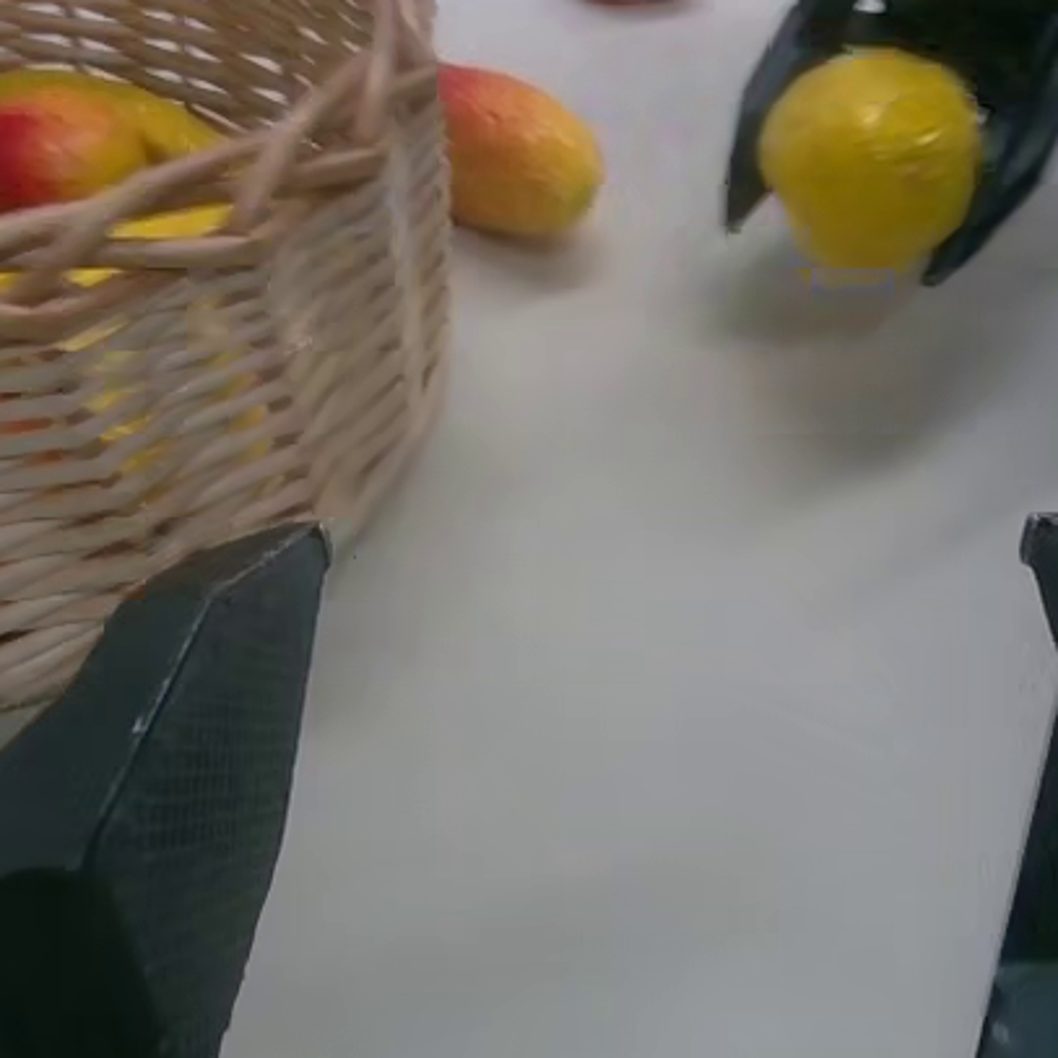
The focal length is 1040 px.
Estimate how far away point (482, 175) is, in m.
0.31
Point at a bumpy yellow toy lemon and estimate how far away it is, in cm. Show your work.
Position in the image: (869, 149)
Endpoints: (869, 50), (869, 269)
Apparent size = 269 − 50 = 219 px
True size ≈ 5.3 cm
Distance from the camera = focal length × true size / apparent size = 1040 × 5.3 / 219 = 25.2 cm
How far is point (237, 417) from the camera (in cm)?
18.3
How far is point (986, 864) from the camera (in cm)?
20.7
